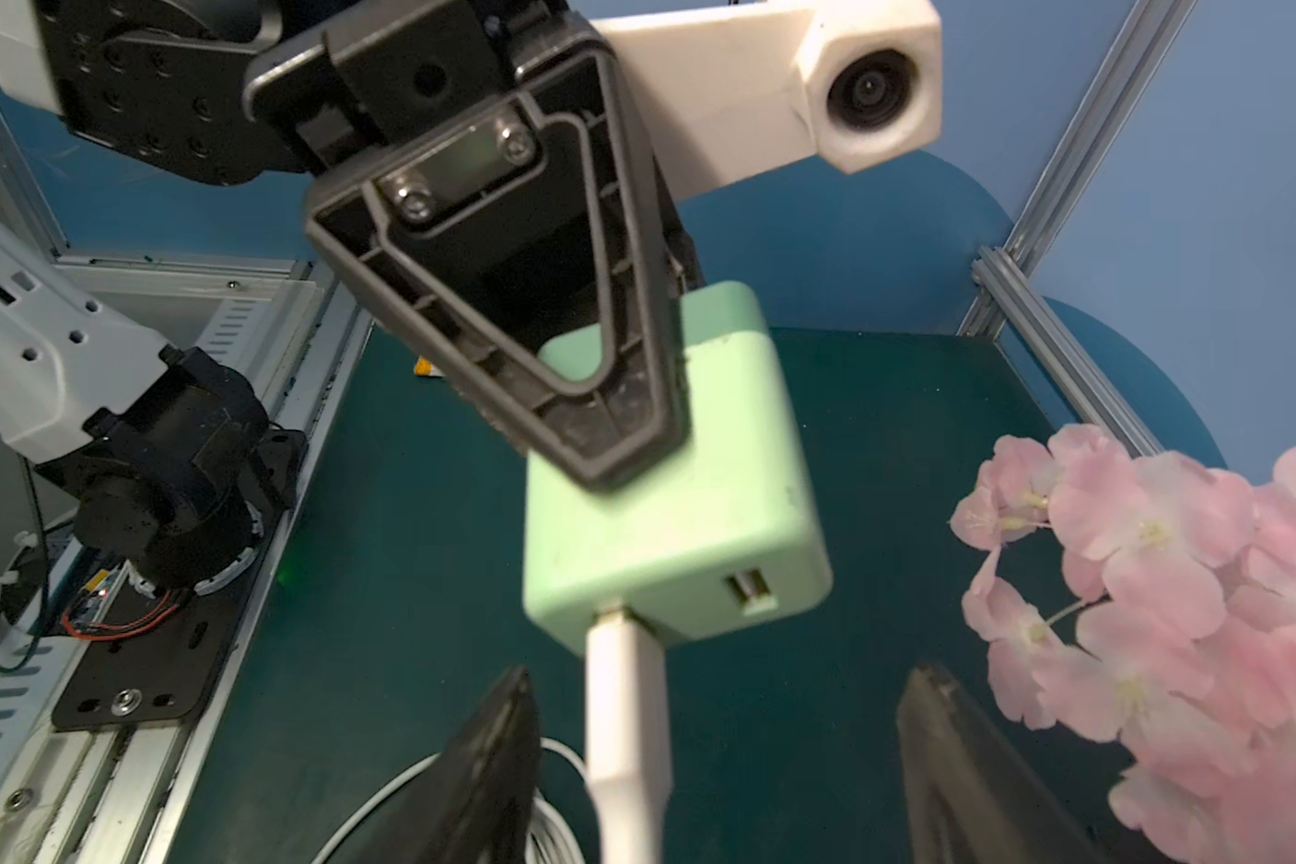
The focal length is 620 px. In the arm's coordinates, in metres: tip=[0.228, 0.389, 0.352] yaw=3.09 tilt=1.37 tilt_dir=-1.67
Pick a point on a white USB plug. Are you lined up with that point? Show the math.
White USB plug: at (627, 699)
Going straight down, the gripper lands: below the image
Error right in the image ≈ -0.019 m
Error up in the image ≈ -0.006 m, after correcting for the viewing angle (in raw pixels, the point is above the landing spot)
Image right, in the arm's axes = (cos(yaw), sin(yaw)) = (cos(3.09), sin(3.09)) = (-0.999, 0.052)
Image up, in the arm's axes = (-sin(yaw), cos(yaw)) = (-0.052, -0.999)
Move = error right × image right + error up × image up = -0.019 × (-0.999, 0.052) + (-0.006) × (-0.052, -0.999) = (0.019, 0.005) m
Target = tip + move = (0.228, 0.389) + (0.019, 0.005) = (0.247, 0.394) m
Length of the move = √(0.019² + 0.005²) = 0.01965 m
Lined up (within 0.02 m)? 0.01965 < 0.02, so yes
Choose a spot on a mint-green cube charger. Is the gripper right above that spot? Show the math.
Mint-green cube charger: at (666, 526)
Going straight down, the gripper lands: below the image
Error right in the image ≈ -0.017 m
Error up in the image ≈ 0.010 m
Image right, in the arm's axes = (cos(yaw), sin(yaw)) = (cos(3.09), sin(3.09)) = (-0.999, 0.052)
Image up, in the arm's axes = (-sin(yaw), cos(yaw)) = (-0.052, -0.999)
Move = error right × image right + error up × image up = -0.017 × (-0.999, 0.052) + 0.010 × (-0.052, -0.999) = (0.016, -0.011) m
Target = tip + move = (0.228, 0.389) + (0.016, -0.011) = (0.244, 0.378) m
Length of the move = √(0.016² + (-0.011)²) = 0.019 m
Lined up (within 0.02 m)? 0.019 < 0.02, so yes
